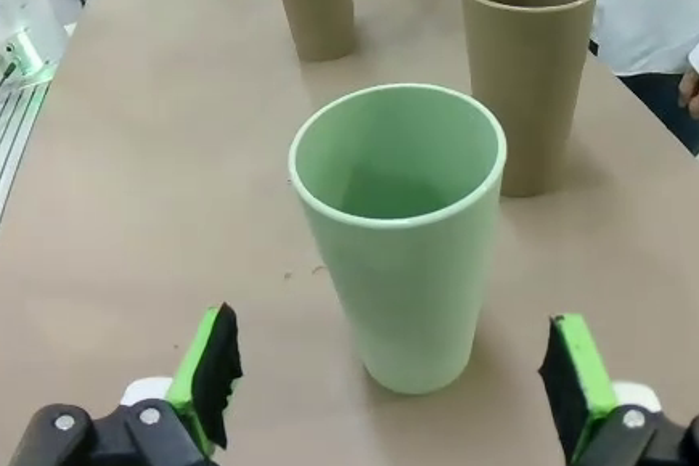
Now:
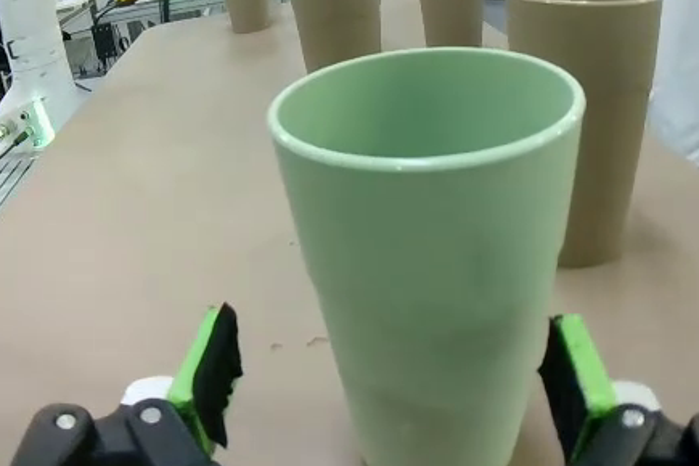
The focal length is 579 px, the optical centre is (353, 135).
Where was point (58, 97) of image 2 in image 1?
[40, 24]
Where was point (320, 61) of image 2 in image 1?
[296, 2]
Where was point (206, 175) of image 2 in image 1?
[203, 113]
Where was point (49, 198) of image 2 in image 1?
[63, 149]
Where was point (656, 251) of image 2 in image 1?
[590, 181]
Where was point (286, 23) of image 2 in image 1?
out of view
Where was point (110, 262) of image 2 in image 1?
[135, 210]
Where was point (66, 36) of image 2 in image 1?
out of view
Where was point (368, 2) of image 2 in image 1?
out of view
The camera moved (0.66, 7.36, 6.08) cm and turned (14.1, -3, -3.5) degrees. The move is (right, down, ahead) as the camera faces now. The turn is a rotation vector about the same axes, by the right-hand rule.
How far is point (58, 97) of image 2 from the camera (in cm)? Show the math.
Same point in image 1: (40, 24)
Lens distortion: too large to triangulate
Depth by eye ≈ 95.9 cm
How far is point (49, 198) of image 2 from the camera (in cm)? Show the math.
Same point in image 1: (63, 149)
Lens distortion: too large to triangulate
Depth by eye ≈ 48.7 cm
